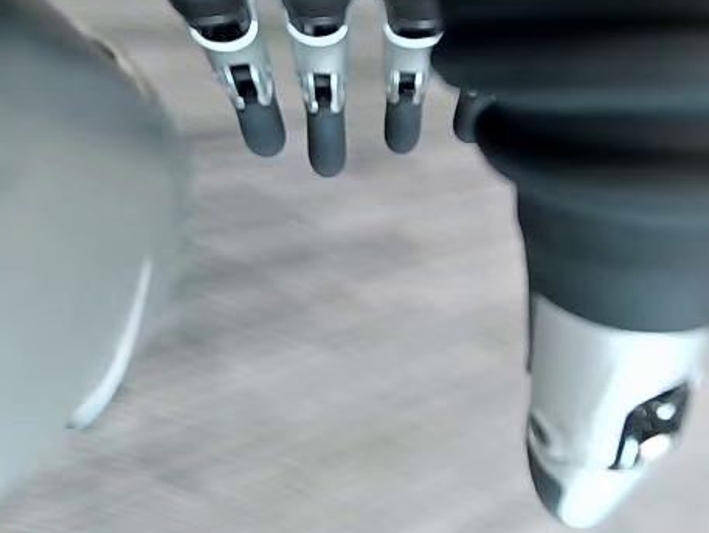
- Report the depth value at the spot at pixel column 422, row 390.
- ~67.6 cm.
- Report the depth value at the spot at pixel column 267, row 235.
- ~58.1 cm.
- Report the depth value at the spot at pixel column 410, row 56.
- ~14.7 cm.
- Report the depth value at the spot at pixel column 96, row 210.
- ~12.6 cm.
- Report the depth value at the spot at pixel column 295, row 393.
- ~61.1 cm.
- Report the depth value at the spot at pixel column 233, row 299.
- ~57.4 cm.
